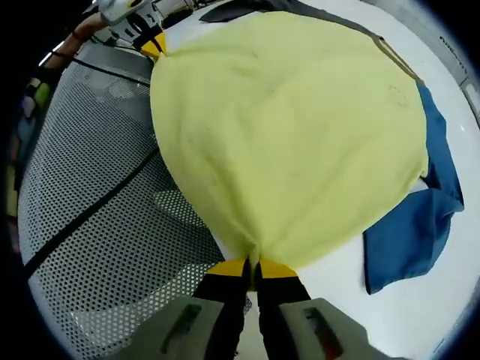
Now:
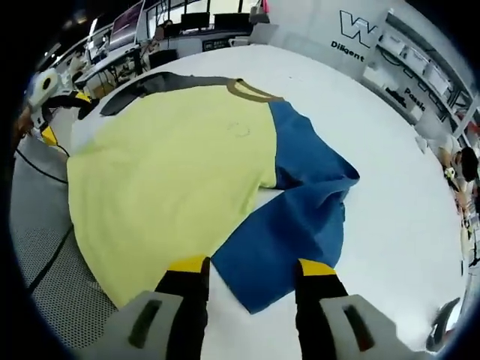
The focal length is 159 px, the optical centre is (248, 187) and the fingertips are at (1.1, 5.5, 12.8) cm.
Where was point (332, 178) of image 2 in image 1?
[453, 196]
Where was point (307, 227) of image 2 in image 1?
[434, 231]
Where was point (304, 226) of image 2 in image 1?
[433, 229]
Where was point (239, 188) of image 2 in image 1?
[403, 166]
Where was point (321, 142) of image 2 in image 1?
[449, 151]
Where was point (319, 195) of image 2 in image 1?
[446, 207]
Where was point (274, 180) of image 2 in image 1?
[426, 171]
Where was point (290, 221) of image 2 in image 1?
[428, 220]
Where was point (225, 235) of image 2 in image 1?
[387, 208]
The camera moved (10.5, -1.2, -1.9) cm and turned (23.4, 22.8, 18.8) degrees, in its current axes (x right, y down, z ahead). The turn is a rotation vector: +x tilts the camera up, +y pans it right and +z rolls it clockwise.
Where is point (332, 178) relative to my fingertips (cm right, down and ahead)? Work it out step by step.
Match in image 1: (453, 196)
Lens distortion: too large to triangulate
Depth by eye ≈ 17.6 cm
Right of the camera ≈ 10.3 cm
Down from the camera ≈ -1.0 cm
Offset = (right, down, depth) - fingertips = (10.3, -1.0, 17.6) - (1.1, 5.5, 12.8) = (9.2, -6.5, 4.8) cm
Would closing now pinch that exact spot? no
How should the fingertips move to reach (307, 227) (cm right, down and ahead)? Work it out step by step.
Match in image 1: (434, 231)
Lens distortion: too large to triangulate
Depth by eye ≈ 14.2 cm
Right of the camera ≈ 5.6 cm
Down from the camera ≈ 3.9 cm
Offset = (right, down, depth) - fingertips = (5.6, 3.9, 14.2) - (1.1, 5.5, 12.8) = (4.5, -1.6, 1.4) cm
Would closing now pinch that exact spot? maybe
